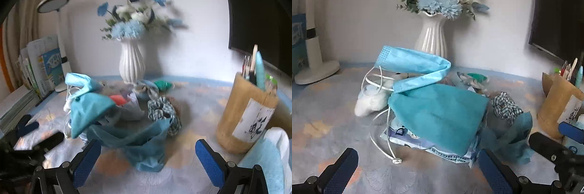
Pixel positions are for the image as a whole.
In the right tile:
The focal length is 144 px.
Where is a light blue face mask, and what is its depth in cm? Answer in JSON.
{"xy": [411, 66], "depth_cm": 17.7}
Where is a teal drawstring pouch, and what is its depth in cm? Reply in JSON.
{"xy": [438, 115], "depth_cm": 16.7}
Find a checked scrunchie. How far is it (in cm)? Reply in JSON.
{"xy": [506, 106], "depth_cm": 22.2}
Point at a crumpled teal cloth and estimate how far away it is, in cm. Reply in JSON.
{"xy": [512, 139], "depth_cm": 16.4}
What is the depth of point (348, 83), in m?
0.308
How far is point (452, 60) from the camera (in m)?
0.475
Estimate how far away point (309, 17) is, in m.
0.278
